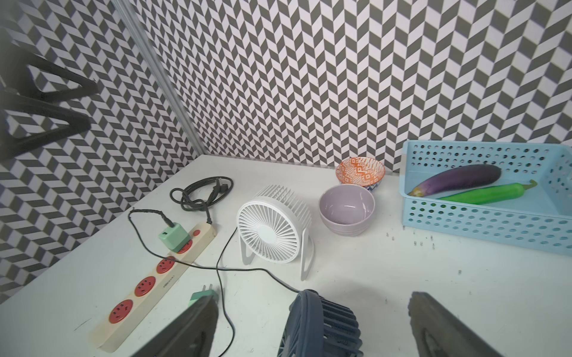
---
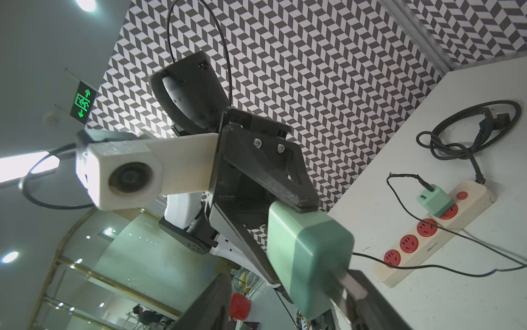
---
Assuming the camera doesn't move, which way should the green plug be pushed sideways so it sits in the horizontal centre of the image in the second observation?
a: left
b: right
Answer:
a
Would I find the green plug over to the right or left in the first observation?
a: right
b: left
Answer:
b
